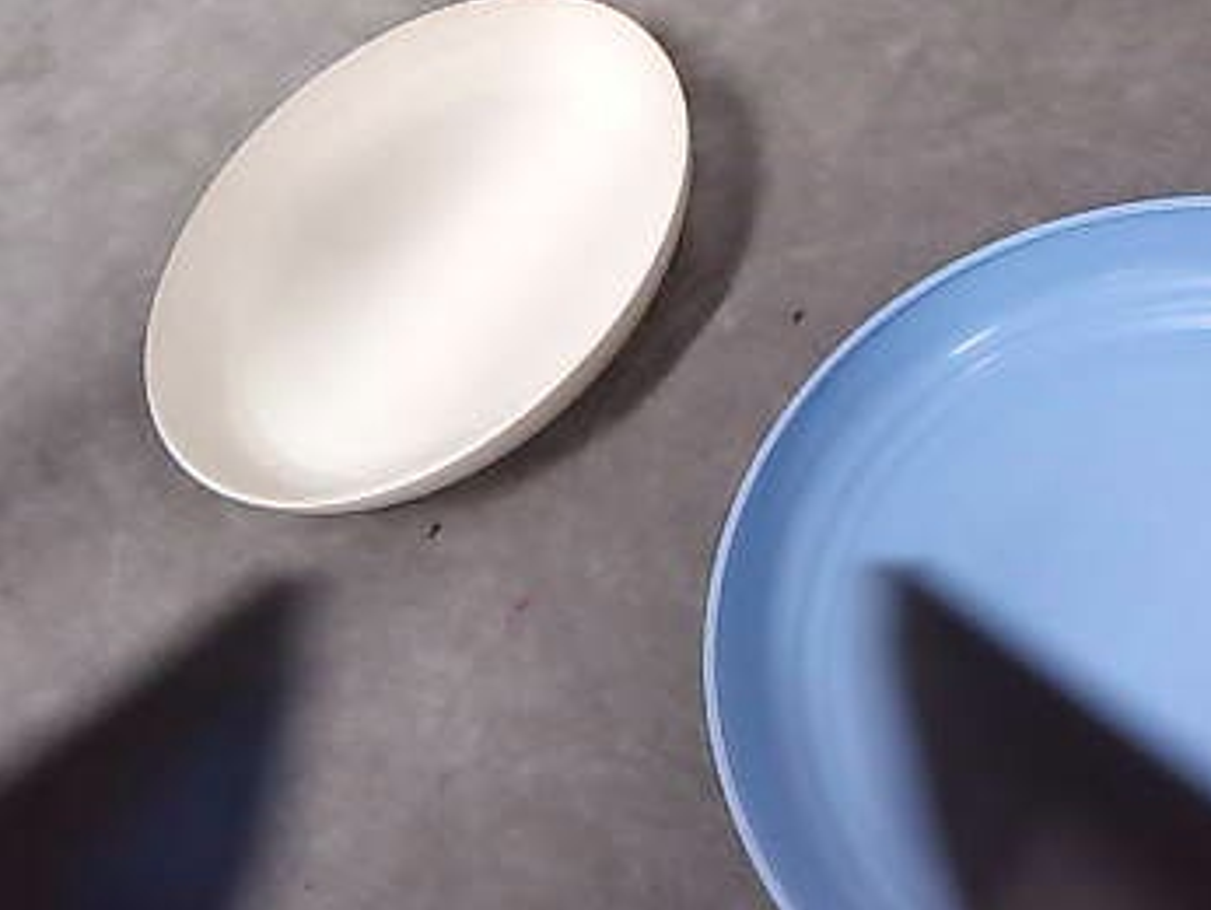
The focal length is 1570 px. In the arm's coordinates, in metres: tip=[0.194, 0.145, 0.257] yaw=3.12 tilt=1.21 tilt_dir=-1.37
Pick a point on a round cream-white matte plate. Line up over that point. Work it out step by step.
Round cream-white matte plate: pixel (435, 239)
Spot straight below the gripper: below the image
Error right in the image ≈ -0.176 m
Error up in the image ≈ 0.302 m
Image right, in the arm's axes = (cos(yaw), sin(yaw)) = (cos(3.12), sin(3.12)) = (-1.000, 0.022)
Image up, in the arm's axes = (-sin(yaw), cos(yaw)) = (-0.022, -1.000)
Move = error right · image right + error up · image up = -0.176 · (-1.000, 0.022) + 0.302 · (-0.022, -1.000) = (0.169, -0.306) m
New position = tip + move = (0.194, 0.145) + (0.169, -0.306) = (0.363, -0.161) m
Distance to move = √(0.169² + (-0.306)²) = 0.350 m
Lined up before moving (within 0.02 m)? 0.350 ≥ 0.02, so no
